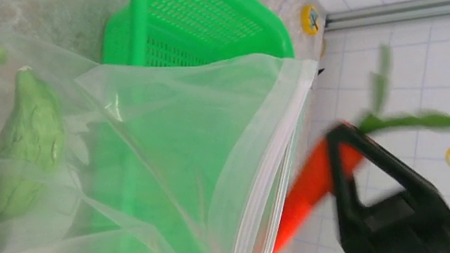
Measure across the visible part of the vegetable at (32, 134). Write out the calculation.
Physical size ≈ 11.6 cm
Edges: (9, 217), (47, 85)
Apparent size = √((47 − 9)² + (217 − 85)²) = 137 px
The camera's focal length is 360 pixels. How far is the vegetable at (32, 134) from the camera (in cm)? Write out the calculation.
Distance = focal length × physical size / apparent size = 360 × 11.6 / 137 = 30.5 cm
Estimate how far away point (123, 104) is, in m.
0.32
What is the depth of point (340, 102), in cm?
81.7
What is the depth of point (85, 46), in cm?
34.5
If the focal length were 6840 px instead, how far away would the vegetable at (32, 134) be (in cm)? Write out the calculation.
Distance = focal length × physical size / apparent size = 6840 × 11.6 / 137 = 579.2 cm
